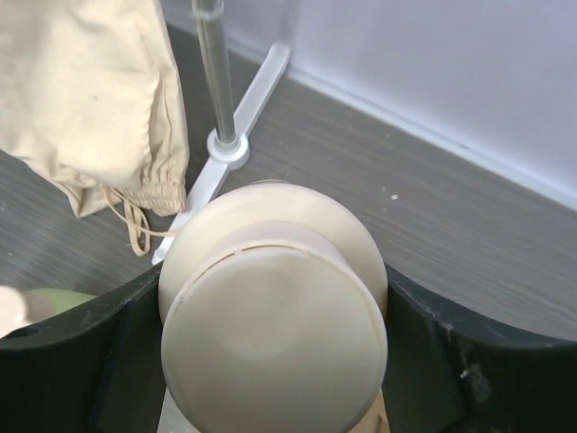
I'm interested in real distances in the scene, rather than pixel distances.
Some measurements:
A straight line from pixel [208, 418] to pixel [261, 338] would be 0.022 m long.
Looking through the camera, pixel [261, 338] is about 0.079 m away.
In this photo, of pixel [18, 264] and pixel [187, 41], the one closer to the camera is pixel [18, 264].
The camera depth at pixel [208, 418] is 0.081 m.
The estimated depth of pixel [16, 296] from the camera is 0.282 m.
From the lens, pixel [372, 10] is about 0.444 m away.
